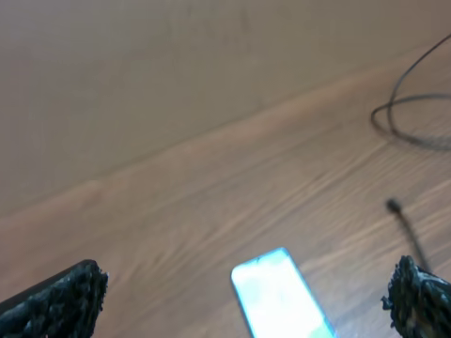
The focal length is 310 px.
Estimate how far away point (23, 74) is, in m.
0.467
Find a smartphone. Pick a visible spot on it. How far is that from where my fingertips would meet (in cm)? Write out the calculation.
Where the fingertips would meet: pixel (248, 277), depth ≈ 9.5 cm
Smartphone: pixel (281, 308), depth ≈ 33.3 cm
Ahead = object depth − fingertip depth = 33.3 − 9.5 = 23.8 cm
Right of the fingertips ≈ 3.4 cm
Down from the fingertips ≈ 11.8 cm
Total distance = √(ahead² + right² + down²) = √(23.8² + 3.4² + 11.8²) = 26.8 cm
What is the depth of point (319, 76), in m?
0.719
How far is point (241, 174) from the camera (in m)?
0.527
